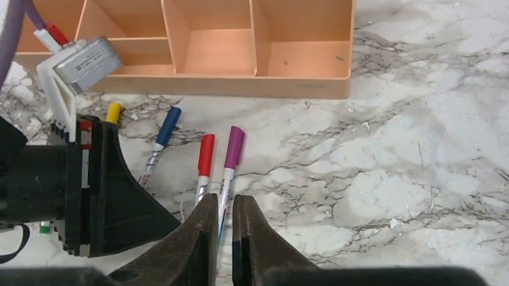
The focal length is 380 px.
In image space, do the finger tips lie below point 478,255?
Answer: No
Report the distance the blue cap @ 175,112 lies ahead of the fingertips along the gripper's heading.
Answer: Approx. 200 mm
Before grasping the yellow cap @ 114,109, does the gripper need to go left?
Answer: Yes
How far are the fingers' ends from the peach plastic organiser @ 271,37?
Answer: Approx. 271 mm
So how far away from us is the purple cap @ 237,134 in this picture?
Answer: Approx. 366 mm
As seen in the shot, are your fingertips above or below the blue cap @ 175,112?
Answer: Below
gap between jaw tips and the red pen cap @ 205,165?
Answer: Approx. 220 mm
